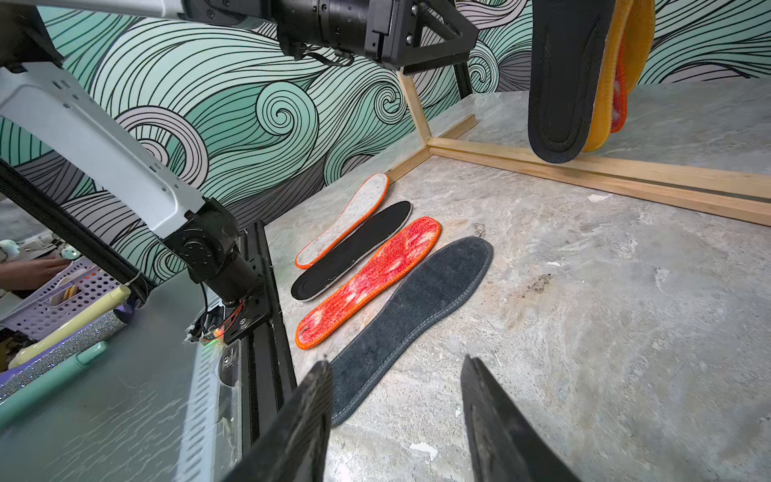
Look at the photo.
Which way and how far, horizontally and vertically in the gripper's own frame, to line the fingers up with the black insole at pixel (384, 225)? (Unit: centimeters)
left: 1.7 / down: 10.4
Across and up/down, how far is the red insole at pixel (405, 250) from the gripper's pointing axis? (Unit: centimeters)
right: 1.7 / down: 10.3
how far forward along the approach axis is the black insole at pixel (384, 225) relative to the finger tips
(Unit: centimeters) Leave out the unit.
37.0
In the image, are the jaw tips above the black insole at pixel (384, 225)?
no
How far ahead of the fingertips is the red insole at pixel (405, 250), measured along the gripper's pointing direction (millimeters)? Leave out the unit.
285
